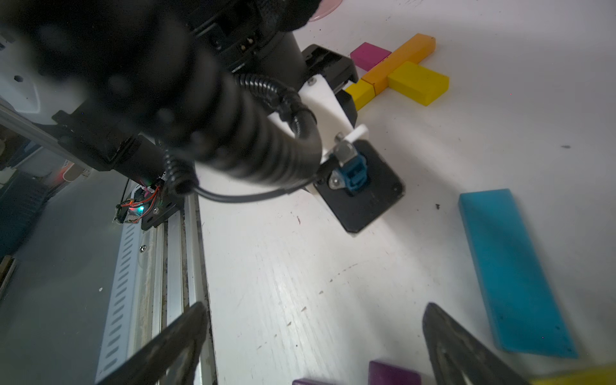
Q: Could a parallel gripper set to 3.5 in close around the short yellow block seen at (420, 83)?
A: Yes.
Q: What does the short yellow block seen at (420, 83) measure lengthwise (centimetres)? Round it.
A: 6 cm.
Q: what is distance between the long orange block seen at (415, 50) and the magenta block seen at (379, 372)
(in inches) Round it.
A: 12 in.
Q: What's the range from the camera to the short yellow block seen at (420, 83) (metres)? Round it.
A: 0.23 m.
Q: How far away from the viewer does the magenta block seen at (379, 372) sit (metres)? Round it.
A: 0.14 m.
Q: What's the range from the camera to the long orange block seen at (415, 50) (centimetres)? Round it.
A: 26 cm.
